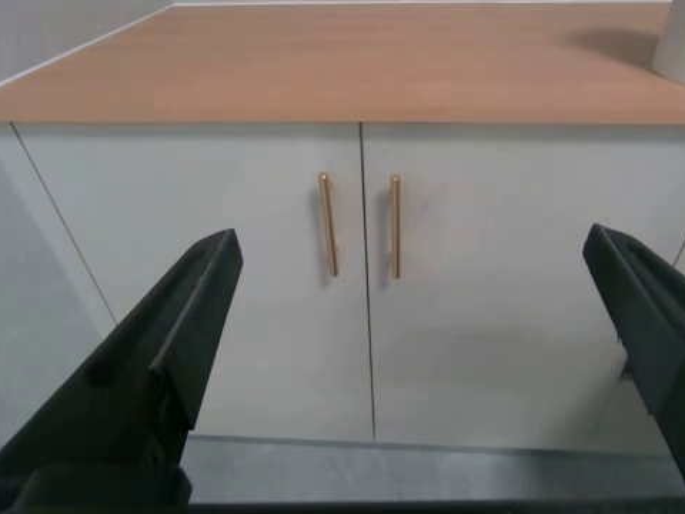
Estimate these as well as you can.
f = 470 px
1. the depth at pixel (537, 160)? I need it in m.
About 0.503 m.
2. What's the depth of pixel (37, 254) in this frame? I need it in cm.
65.6 cm from the camera.
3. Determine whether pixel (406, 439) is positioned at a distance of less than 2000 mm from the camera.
Yes
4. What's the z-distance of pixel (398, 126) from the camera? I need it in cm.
Pixel (398, 126) sits about 49.7 cm away.
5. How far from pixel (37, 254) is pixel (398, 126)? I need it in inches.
Looks like 20.2 in.
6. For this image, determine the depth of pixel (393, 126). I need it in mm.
Depth: 498 mm.
